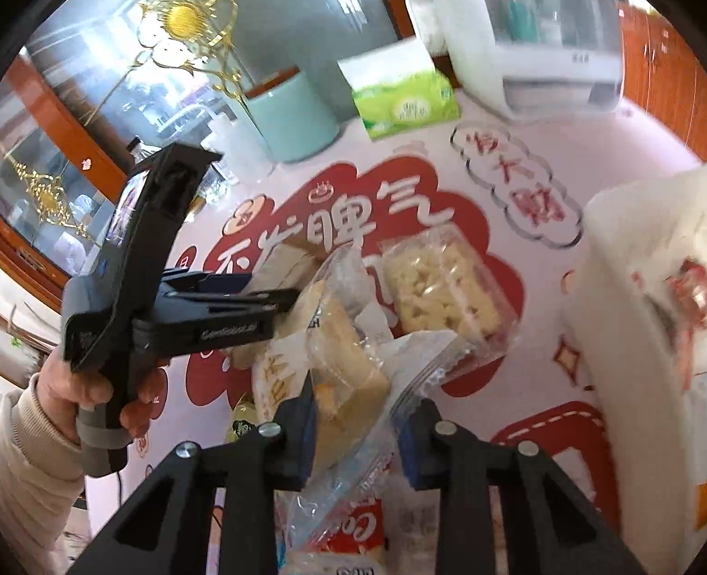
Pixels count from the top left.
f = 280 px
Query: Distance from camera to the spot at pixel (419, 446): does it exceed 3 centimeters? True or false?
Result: True
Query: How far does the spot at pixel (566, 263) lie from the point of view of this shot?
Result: 16.8 centimeters
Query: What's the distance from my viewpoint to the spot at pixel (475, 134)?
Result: 28.3 centimeters
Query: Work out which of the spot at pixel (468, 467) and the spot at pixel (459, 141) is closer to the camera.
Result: The spot at pixel (468, 467)
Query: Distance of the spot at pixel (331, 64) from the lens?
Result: 36.0 centimeters
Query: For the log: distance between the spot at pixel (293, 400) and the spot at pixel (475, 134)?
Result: 34.2 centimeters
